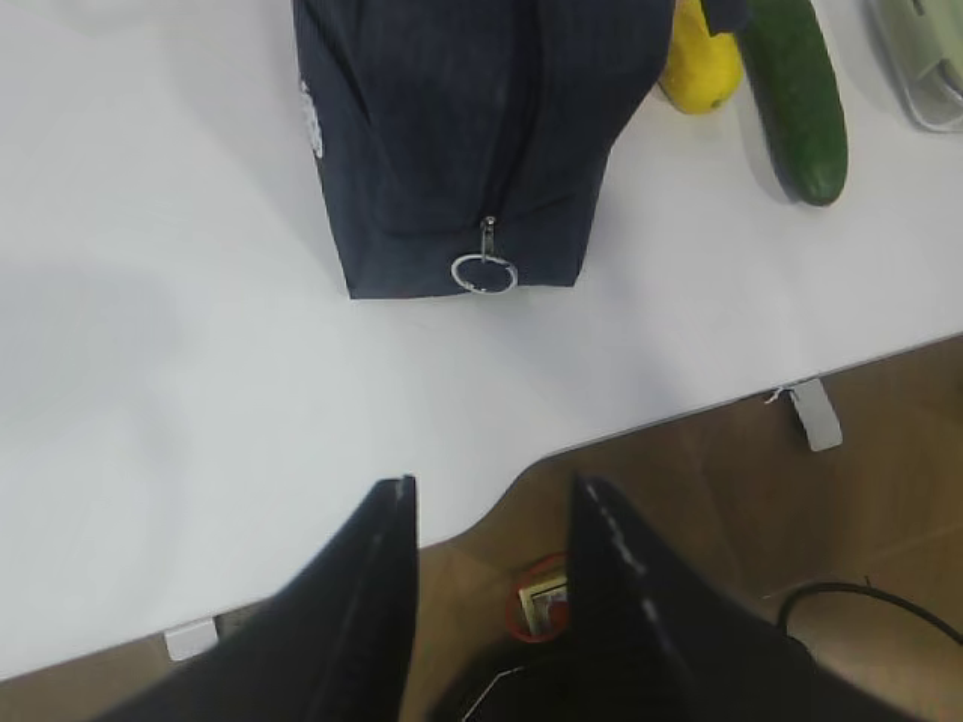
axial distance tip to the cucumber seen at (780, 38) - 15 inches
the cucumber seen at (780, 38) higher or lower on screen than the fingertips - Higher
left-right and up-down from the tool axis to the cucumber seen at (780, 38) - Right 7 inches; up 3 inches
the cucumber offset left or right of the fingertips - Right 7 inches
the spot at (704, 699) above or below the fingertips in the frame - Below
